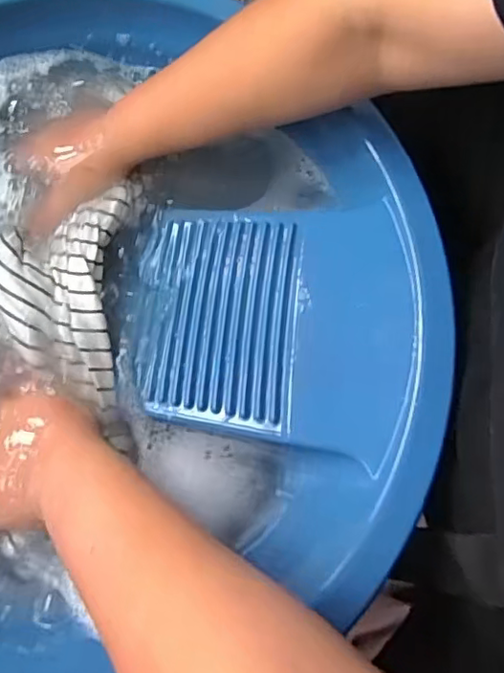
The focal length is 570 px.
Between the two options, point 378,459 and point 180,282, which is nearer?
point 378,459

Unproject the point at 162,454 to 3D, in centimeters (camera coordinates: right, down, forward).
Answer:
(-6.5, 7.4, 42.1)

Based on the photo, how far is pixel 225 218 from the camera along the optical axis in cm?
43.2

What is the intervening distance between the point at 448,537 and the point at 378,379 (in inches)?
3.46

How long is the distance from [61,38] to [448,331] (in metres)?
0.38

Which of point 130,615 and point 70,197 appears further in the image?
point 70,197

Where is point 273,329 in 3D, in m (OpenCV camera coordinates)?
(0.012, -0.009, 0.418)

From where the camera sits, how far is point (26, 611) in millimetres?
392

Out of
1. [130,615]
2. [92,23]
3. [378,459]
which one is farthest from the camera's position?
[92,23]

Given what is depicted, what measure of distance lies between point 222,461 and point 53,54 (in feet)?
1.16

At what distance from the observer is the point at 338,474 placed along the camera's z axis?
15.31 inches

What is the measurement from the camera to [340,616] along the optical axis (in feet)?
1.17

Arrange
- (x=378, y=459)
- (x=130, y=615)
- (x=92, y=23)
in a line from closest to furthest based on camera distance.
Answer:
(x=130, y=615), (x=378, y=459), (x=92, y=23)

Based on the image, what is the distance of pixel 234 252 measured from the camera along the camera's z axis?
430mm

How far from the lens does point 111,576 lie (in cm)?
30.7

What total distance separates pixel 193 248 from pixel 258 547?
7.81 inches

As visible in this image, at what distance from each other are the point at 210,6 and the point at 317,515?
0.36 m

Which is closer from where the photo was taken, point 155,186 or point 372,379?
point 372,379

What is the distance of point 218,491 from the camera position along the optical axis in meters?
0.42

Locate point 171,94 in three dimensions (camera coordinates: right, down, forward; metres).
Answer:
(-0.054, -0.164, 0.357)

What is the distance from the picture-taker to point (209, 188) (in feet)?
1.48

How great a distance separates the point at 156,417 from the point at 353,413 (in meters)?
0.13

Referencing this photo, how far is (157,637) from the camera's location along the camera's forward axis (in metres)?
0.28
